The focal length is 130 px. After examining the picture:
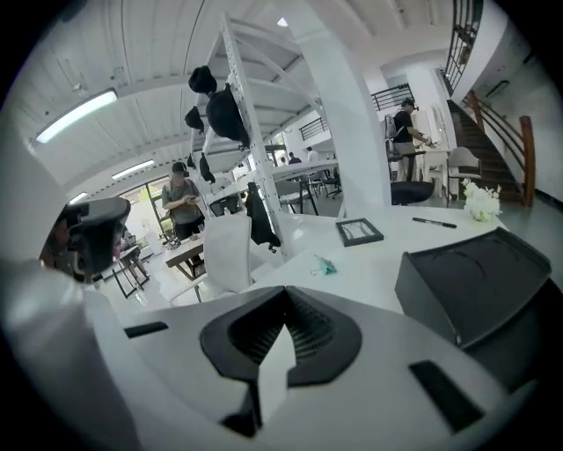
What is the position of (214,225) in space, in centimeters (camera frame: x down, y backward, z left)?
(1.8, -60.6, 35.3)

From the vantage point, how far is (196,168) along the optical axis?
5.558ft

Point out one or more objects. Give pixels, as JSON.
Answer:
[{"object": "box", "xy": [478, 284]}]

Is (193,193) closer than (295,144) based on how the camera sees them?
Yes

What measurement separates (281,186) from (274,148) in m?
4.692

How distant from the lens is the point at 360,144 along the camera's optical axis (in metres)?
0.516

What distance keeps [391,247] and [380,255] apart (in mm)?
41

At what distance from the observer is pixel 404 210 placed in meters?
0.425

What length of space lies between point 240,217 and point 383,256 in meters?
0.448

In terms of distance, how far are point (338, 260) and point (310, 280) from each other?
89 mm

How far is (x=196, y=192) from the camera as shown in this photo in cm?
162.6

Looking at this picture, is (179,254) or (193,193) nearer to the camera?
(179,254)

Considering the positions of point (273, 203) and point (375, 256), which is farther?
point (273, 203)

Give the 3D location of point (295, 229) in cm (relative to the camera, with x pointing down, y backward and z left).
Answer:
(5.8, -94.5, -7.0)

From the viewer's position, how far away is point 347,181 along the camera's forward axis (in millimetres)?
644

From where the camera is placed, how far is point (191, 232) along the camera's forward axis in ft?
5.242

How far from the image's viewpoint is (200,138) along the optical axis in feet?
4.552

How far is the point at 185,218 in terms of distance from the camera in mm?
1503
